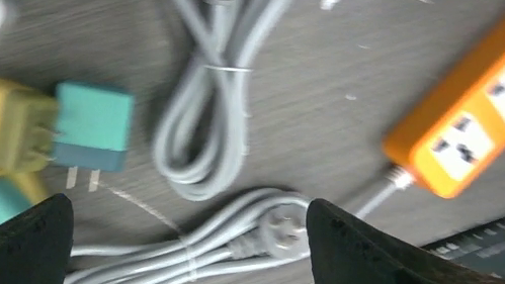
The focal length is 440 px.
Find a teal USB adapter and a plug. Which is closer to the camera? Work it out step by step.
Teal USB adapter: at (95, 105), depth ≈ 23.4 cm
Plug: at (8, 112), depth ≈ 21.1 cm
Comparison: 21.1 < 23.4
Answer: plug
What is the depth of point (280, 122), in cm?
28.4
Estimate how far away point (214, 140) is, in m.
0.248
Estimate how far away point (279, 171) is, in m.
0.293
